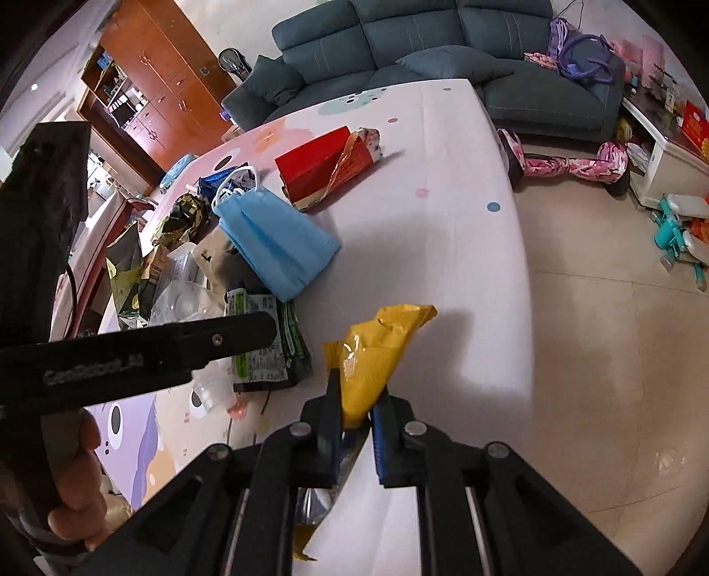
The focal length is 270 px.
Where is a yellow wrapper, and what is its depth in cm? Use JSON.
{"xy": [381, 350], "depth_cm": 10.1}
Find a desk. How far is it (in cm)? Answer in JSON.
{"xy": [426, 248], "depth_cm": 18.1}
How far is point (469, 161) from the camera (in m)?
0.205
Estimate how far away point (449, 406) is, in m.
0.134
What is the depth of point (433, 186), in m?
0.205
